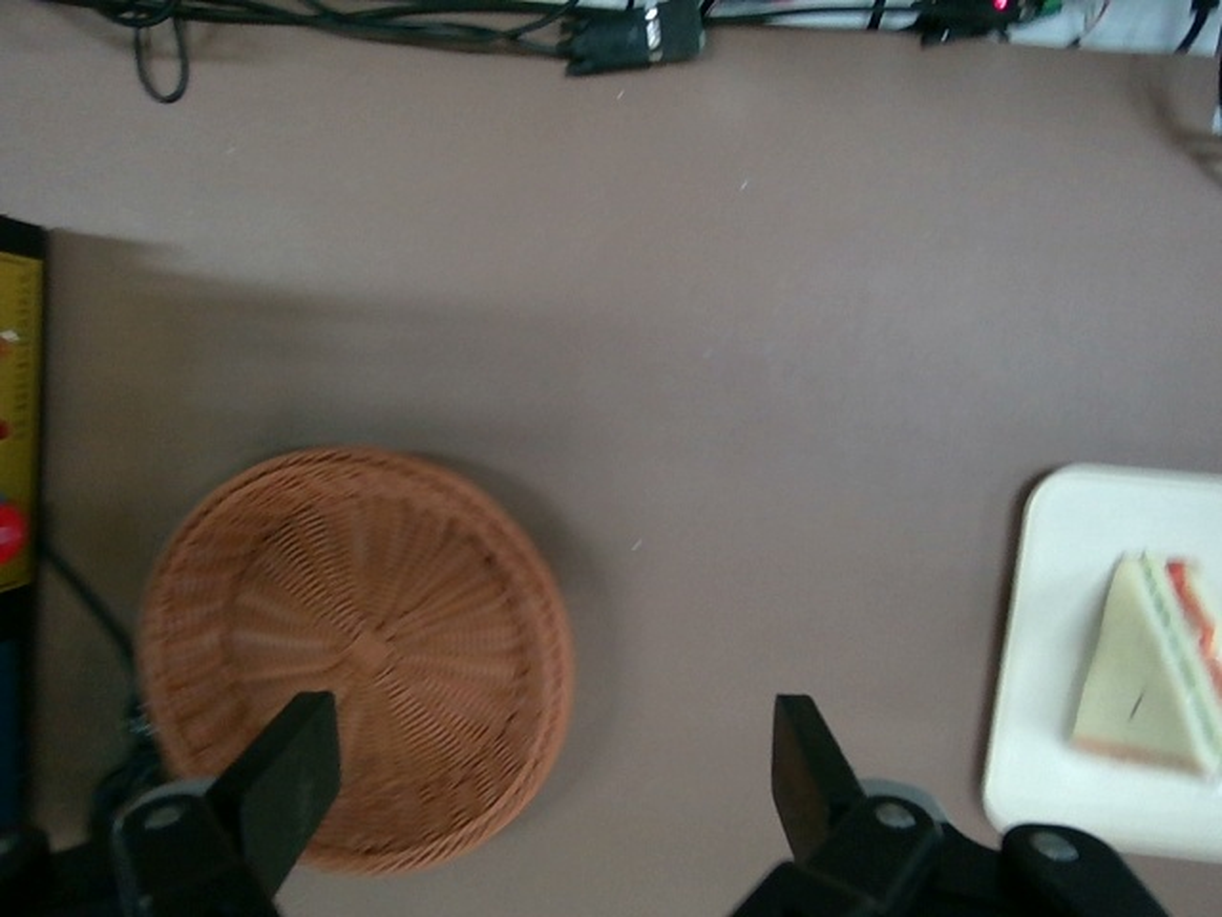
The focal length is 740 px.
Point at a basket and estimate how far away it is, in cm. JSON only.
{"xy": [354, 650], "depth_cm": 52.7}
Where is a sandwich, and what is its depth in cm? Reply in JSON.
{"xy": [1146, 669], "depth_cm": 48.0}
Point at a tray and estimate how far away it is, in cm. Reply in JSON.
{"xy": [1039, 669], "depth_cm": 51.7}
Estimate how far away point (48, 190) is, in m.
0.52
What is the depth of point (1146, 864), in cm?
53.1
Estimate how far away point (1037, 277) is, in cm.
49.4
